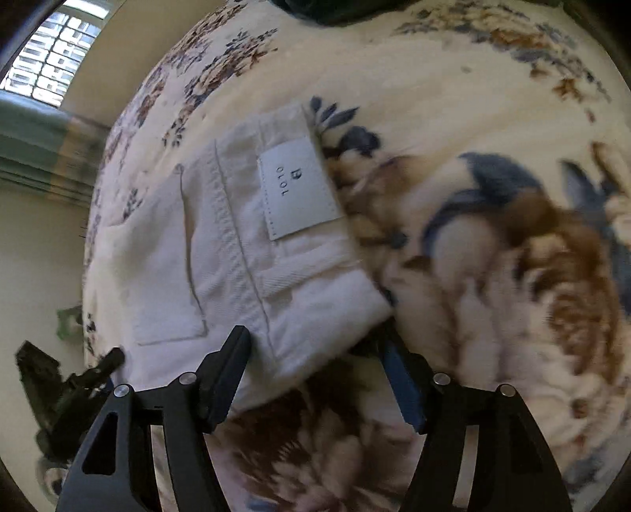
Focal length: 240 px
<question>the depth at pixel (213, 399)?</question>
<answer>2.7 inches</answer>
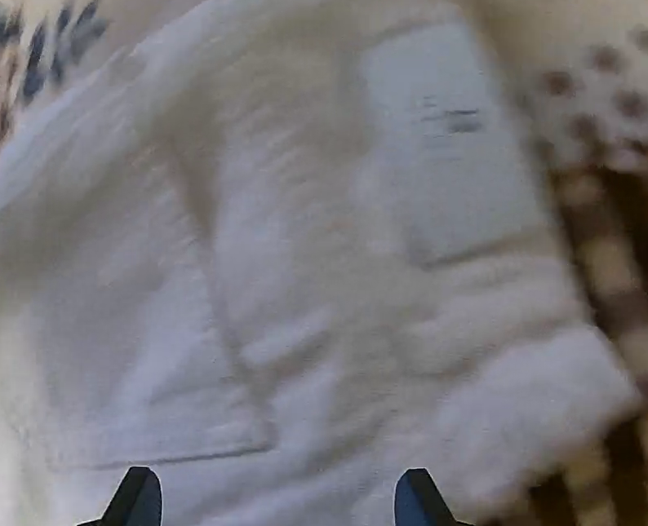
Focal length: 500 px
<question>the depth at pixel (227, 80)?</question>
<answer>7.8 inches</answer>
